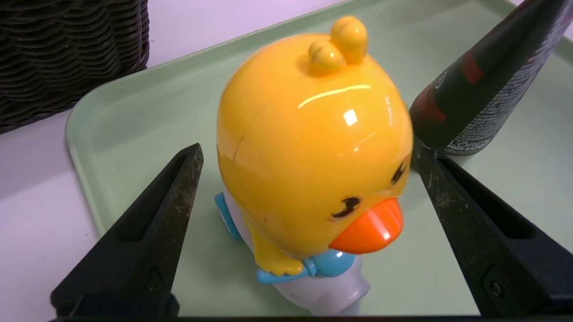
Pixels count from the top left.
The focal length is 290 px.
Is the breadth of the yellow toy duck located at <314, 148> smaller than 0.02 m?
1. No 2. Yes
Answer: 1
